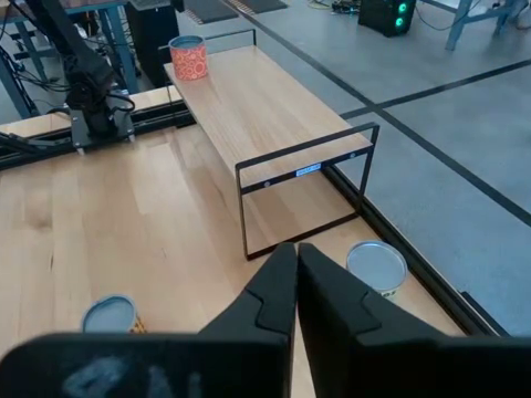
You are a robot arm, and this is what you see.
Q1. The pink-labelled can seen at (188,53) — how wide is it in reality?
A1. 0.059 metres

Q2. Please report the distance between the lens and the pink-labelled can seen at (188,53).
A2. 0.621 metres

